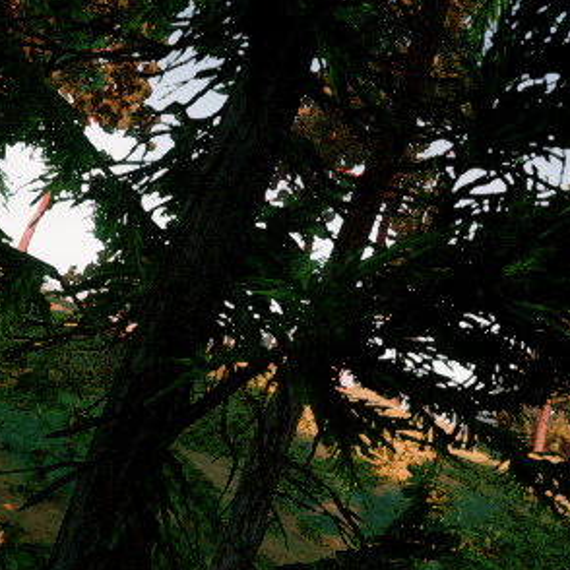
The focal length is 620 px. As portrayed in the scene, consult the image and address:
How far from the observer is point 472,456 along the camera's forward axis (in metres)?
38.2

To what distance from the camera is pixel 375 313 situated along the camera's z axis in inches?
83.1

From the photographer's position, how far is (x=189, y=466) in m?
19.0

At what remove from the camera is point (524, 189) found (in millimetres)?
1698

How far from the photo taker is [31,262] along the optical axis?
2480 mm

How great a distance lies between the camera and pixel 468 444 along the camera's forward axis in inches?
90.2

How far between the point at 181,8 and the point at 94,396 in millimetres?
18350

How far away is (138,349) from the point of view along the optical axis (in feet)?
8.31

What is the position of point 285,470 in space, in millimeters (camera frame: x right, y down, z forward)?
(-196, 6951, 23787)

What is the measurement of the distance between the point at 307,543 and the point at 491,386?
16998 mm

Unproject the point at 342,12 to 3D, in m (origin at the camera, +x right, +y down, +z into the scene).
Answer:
(0.15, -0.81, 1.90)

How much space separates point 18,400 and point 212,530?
292 inches

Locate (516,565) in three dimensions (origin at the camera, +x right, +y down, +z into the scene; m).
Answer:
(7.37, 9.30, 22.48)

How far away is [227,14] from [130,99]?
124 feet

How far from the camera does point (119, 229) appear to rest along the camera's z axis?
6.09 feet

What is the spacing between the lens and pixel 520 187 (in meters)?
1.70
